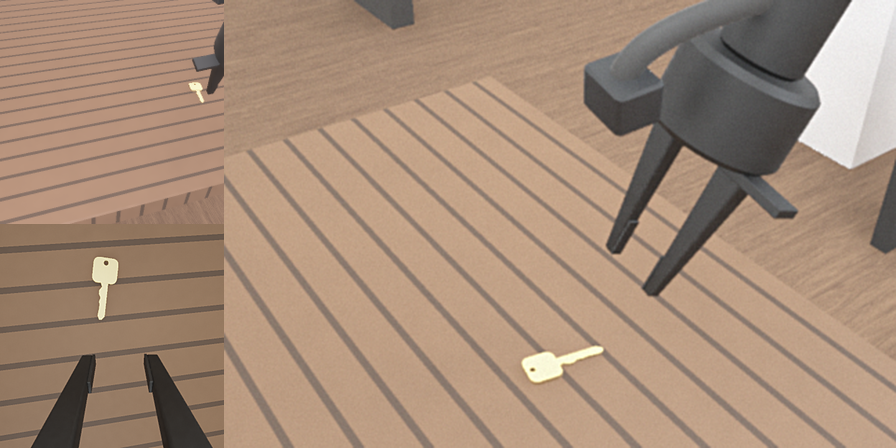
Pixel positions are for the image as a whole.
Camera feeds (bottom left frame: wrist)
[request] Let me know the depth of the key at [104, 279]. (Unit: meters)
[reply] It's about 0.158 m away.
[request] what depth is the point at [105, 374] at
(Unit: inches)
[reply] Around 6.7 in.
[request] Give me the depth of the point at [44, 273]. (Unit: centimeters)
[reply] Looks like 15.6 cm.
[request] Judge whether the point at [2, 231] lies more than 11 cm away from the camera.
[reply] Yes.
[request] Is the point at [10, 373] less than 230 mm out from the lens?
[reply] Yes.
